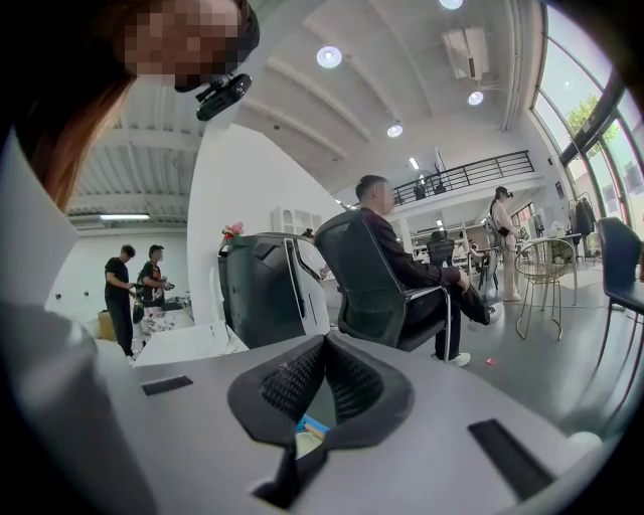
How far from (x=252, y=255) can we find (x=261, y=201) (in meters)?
1.743

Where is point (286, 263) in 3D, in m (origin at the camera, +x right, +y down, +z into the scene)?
(-0.266, 0.026, 1.031)

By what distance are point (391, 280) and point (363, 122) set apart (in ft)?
22.676

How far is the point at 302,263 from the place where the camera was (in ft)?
3.707

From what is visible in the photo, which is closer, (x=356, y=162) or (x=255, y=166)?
(x=255, y=166)

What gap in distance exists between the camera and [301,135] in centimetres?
462.3

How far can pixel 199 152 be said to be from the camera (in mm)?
1005

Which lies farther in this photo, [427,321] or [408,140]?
[408,140]

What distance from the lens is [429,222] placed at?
5.674 meters

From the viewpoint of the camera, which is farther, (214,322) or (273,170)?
(273,170)

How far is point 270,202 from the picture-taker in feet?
7.855

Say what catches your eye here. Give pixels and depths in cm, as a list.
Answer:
- person (399, 251): 57.6 cm

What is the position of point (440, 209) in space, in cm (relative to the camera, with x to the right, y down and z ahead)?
(406.2, -174.9, 450.6)

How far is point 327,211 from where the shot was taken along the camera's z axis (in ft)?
11.401

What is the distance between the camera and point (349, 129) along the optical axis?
4.918 m

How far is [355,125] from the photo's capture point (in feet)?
15.259

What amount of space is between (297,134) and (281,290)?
5909 millimetres

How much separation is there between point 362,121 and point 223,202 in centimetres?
634.5
